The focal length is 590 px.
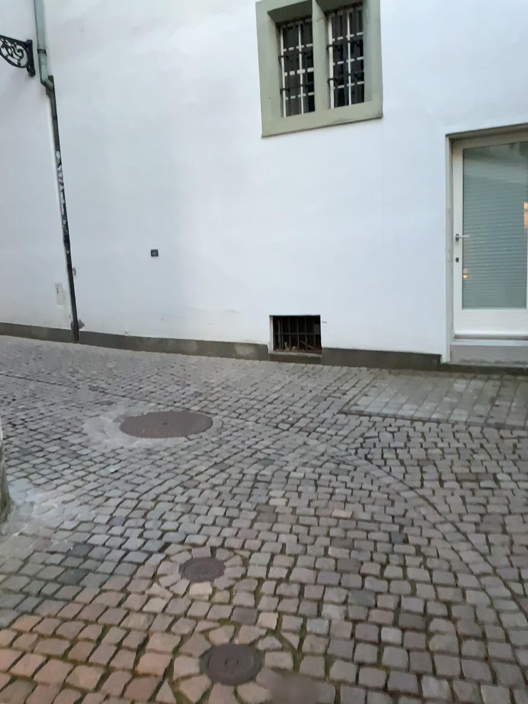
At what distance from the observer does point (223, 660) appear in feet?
6.44

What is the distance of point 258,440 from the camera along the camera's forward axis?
427cm

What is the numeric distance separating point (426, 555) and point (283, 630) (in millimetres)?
841

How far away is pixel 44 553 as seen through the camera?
105 inches

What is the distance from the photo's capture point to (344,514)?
120 inches

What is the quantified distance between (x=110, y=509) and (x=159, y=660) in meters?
1.24

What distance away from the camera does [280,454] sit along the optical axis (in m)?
3.97

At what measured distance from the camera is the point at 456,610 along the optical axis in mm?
2236

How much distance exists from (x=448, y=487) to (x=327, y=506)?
734mm

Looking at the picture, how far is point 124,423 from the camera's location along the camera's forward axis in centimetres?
463

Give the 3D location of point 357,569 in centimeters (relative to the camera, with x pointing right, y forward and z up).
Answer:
(41, 252, -97)

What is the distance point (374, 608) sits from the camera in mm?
2252

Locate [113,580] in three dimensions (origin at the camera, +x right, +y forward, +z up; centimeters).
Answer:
(-63, 245, -99)

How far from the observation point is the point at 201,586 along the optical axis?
2.41m

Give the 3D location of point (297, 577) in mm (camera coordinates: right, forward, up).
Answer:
(143, 2459, -978)

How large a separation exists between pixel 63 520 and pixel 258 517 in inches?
39.1
